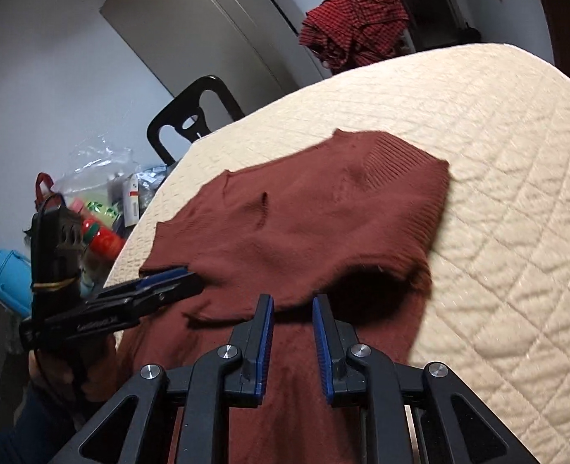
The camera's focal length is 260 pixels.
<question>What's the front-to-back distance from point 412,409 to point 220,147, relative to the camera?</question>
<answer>Relative to point 412,409, point 220,147 is further back by 48.6 cm.</answer>
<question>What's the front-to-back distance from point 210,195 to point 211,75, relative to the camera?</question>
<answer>Relative to point 210,195, point 211,75 is further back by 36.5 cm.</answer>
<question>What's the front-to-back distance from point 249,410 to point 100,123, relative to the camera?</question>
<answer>Relative to point 249,410, point 100,123 is further back by 74.9 cm.</answer>
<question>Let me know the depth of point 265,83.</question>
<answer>Measured from the camera, point 265,83 is 100.1 cm away.</answer>
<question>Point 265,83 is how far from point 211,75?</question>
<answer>distance from point 211,75 to point 265,83 is roughly 34.7 cm</answer>
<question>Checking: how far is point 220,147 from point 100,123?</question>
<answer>The real-world distance between point 220,147 and point 100,123 is approximately 84.9 cm.</answer>
